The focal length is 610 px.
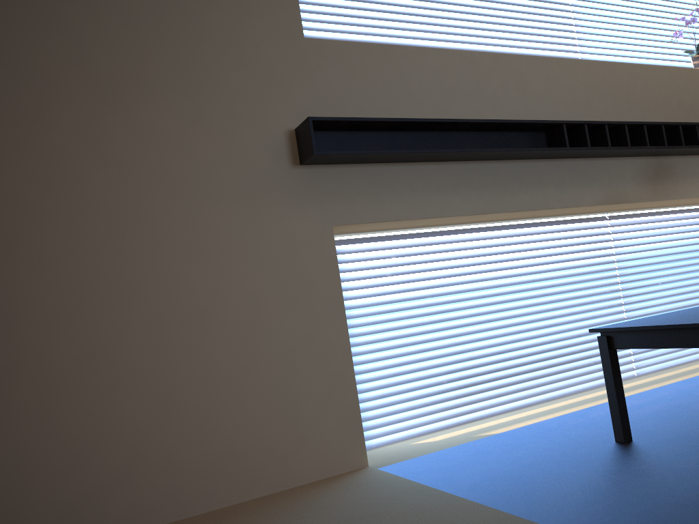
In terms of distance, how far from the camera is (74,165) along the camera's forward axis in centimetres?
295

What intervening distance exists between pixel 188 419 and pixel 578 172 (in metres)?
3.26

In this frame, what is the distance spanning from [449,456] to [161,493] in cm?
154

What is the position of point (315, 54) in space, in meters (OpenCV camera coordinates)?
(-0.21, -1.34, 3.62)

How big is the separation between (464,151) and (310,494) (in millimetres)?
2209

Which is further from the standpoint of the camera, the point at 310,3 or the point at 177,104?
the point at 310,3

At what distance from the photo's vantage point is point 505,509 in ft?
8.04

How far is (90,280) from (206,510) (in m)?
1.28

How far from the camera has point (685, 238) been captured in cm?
549

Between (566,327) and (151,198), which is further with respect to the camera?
(566,327)

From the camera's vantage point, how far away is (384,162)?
3715mm

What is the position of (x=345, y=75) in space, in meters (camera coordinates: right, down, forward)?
(-0.02, -1.24, 3.69)

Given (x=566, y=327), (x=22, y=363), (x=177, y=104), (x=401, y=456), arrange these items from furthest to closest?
1. (x=566, y=327)
2. (x=401, y=456)
3. (x=177, y=104)
4. (x=22, y=363)

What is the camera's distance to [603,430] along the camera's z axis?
345cm

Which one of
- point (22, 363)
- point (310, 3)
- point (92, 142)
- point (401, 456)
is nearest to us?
point (22, 363)

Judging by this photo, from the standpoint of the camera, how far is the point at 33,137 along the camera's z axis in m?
2.88

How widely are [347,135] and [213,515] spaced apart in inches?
87.2

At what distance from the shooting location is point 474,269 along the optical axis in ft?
14.5

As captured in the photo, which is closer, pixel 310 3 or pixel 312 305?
pixel 312 305

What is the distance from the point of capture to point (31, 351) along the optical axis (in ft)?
9.10

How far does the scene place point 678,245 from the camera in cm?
543

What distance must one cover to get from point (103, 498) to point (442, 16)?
154 inches

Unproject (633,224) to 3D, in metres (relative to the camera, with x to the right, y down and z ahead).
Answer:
(2.44, -0.46, 5.20)
